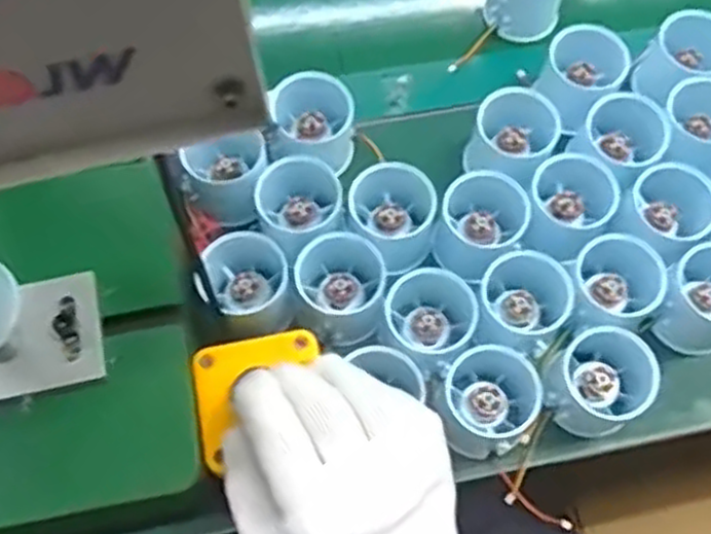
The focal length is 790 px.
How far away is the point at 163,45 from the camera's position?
0.541ft

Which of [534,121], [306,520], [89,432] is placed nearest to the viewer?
[306,520]

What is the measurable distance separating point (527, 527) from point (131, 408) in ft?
0.757

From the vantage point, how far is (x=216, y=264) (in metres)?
0.497

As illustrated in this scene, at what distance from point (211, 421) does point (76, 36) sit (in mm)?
279

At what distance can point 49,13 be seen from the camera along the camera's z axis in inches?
5.87

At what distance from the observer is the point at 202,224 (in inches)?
20.44

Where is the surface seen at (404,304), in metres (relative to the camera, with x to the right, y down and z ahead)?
(0.030, 0.023, 0.484)

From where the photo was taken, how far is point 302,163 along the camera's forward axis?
0.490m

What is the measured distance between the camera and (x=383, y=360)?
43.3 cm

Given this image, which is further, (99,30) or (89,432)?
(89,432)

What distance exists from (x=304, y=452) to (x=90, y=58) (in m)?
0.236

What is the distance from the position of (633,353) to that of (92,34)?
38.9 cm

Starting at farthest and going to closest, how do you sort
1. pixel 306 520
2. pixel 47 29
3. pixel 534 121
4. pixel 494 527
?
pixel 534 121, pixel 494 527, pixel 306 520, pixel 47 29

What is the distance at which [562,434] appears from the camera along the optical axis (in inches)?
18.58

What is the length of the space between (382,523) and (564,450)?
159mm

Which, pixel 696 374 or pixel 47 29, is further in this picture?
pixel 696 374

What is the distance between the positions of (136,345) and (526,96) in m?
0.284

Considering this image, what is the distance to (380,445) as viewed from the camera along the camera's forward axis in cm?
37.2

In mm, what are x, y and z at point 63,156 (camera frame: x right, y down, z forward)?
(-68, -26, 187)

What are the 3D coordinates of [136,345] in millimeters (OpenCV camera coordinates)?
(-115, 41, 419)

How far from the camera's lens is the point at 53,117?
176 millimetres

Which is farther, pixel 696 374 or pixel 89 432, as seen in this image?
pixel 696 374
